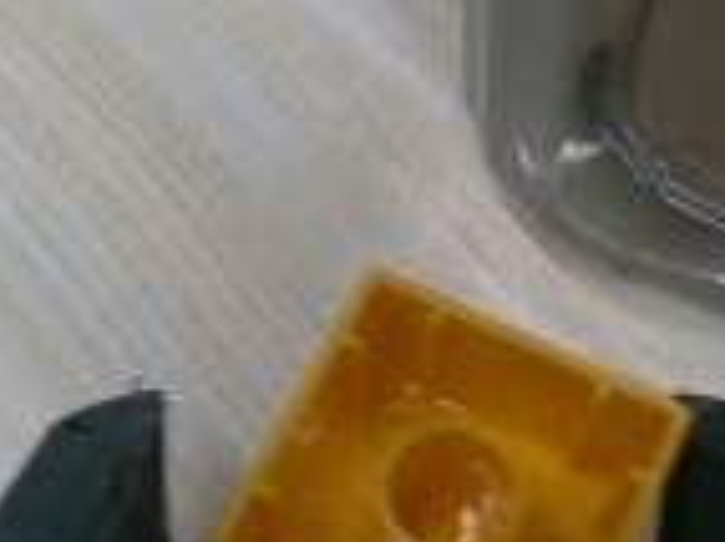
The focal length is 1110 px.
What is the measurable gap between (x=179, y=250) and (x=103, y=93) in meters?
0.026

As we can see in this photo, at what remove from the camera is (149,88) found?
0.471 feet

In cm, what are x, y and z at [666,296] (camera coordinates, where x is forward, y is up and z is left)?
(12.9, -0.3, -3.5)

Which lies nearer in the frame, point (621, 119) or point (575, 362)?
point (575, 362)

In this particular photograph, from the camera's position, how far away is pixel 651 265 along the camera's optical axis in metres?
0.128

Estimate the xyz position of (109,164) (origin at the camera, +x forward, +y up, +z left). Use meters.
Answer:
(0.138, 0.013, 0.031)

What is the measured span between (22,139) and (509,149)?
0.198 ft

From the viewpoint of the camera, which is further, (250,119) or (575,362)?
(250,119)

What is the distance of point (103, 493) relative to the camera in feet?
0.247

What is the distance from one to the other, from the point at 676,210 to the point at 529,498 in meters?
0.052

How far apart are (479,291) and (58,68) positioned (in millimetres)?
62

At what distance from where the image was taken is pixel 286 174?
0.137 metres

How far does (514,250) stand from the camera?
0.131m

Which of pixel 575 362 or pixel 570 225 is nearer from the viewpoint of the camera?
pixel 575 362

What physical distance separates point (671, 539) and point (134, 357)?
0.063 meters

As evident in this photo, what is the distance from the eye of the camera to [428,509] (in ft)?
0.292

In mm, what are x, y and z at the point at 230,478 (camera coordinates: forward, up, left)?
(117, -23, 14)

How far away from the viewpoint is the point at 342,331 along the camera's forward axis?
89 mm

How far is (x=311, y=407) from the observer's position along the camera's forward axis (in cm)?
8.6

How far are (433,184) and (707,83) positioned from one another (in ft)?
0.120

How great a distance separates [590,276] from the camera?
13.0cm
